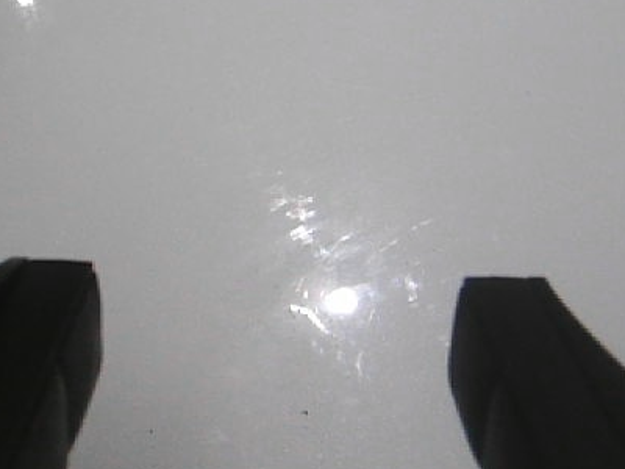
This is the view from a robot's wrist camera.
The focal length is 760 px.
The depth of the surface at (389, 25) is 53.6 cm.
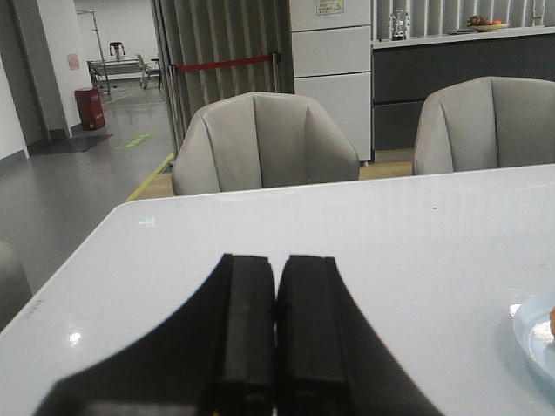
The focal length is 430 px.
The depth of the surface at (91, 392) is 6.3 cm.
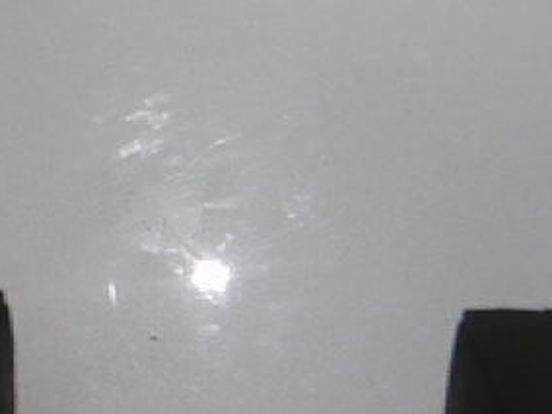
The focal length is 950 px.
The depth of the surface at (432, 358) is 38.0 cm.
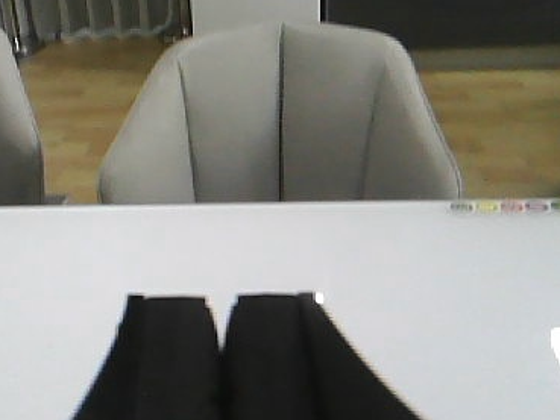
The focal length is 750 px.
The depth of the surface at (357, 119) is 102.3 cm.
